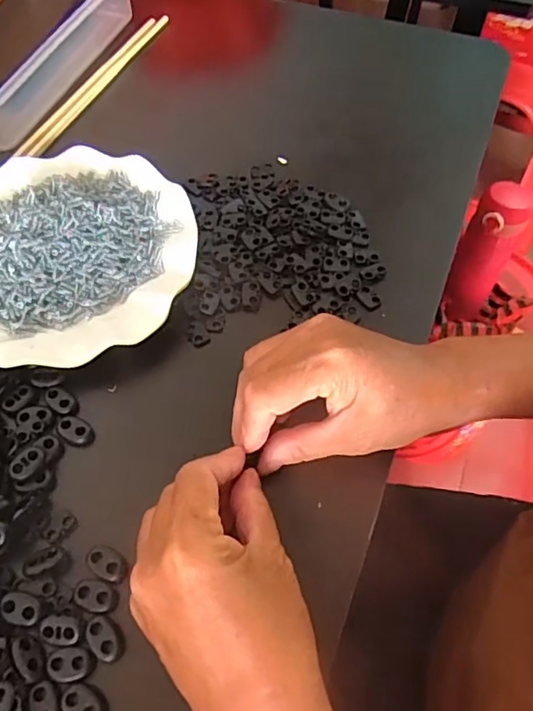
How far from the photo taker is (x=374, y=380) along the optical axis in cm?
29.0

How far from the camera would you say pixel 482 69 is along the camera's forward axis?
51.7 cm

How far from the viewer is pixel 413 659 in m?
0.422

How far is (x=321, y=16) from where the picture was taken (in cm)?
57.4

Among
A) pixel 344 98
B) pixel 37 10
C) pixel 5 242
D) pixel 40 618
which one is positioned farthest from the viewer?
pixel 37 10

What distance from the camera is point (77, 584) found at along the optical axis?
0.970 feet

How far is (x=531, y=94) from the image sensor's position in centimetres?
105.2

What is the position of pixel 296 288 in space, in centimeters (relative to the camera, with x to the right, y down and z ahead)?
(1.9, -4.7, 39.0)

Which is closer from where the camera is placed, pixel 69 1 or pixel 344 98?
pixel 344 98

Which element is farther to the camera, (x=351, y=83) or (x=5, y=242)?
(x=351, y=83)

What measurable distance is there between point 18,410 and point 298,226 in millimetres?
227

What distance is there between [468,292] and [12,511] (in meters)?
0.695

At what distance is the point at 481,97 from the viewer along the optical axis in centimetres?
49.5

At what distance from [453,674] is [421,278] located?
0.245 meters

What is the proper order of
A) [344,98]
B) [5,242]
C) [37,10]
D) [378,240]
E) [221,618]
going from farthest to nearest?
1. [37,10]
2. [344,98]
3. [378,240]
4. [5,242]
5. [221,618]

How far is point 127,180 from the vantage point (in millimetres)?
420

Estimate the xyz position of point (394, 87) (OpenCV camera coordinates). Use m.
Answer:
(0.112, -0.240, 0.508)

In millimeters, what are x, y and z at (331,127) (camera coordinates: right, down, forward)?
(56, -201, 499)

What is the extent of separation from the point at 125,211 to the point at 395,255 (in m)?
0.194

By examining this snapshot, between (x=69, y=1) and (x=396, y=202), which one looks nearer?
(x=396, y=202)

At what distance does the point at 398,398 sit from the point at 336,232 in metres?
0.164

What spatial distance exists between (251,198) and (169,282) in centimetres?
10.2

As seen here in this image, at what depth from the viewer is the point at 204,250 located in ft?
1.350
